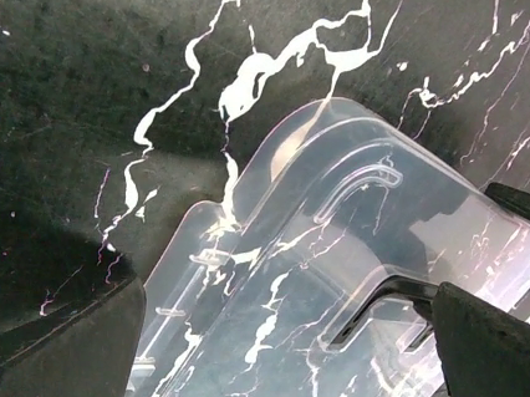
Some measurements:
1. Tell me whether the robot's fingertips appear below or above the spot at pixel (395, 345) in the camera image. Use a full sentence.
In the camera image, the robot's fingertips are above the spot at pixel (395, 345).
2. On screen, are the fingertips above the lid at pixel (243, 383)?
Yes.
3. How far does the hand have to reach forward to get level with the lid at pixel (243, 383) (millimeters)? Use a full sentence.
The gripper's remaining advance to be level with the lid at pixel (243, 383) is 7mm.
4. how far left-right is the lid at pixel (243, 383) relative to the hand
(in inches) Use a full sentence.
Seen from the wrist camera, the lid at pixel (243, 383) is offset from the fingertips by 0.8in left.
